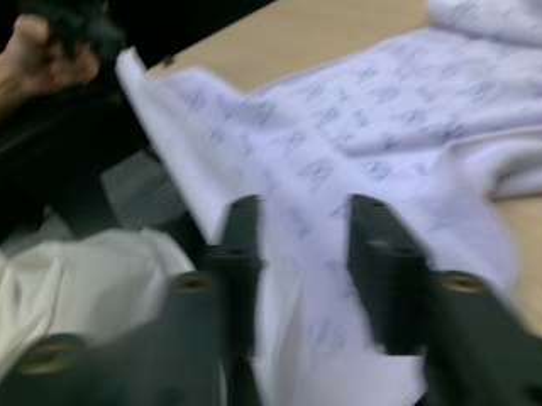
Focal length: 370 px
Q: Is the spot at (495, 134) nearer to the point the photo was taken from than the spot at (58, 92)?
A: yes
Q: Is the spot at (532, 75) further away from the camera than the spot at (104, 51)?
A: no
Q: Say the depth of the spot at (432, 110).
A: 309 mm
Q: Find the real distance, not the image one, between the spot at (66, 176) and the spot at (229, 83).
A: 255 mm
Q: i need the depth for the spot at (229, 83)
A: 498 mm
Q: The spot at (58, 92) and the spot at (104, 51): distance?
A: 129 mm
